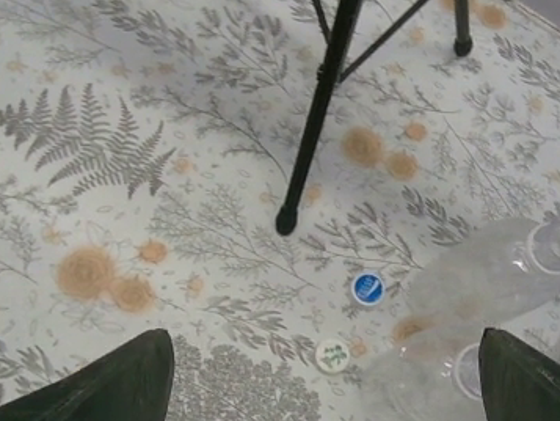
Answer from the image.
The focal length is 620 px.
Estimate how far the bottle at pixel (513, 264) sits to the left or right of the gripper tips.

right: 10.9 centimeters

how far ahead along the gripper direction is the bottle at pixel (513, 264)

about 15.5 centimeters

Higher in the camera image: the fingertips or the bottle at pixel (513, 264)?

the bottle at pixel (513, 264)

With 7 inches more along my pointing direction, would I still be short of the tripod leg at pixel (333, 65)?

yes

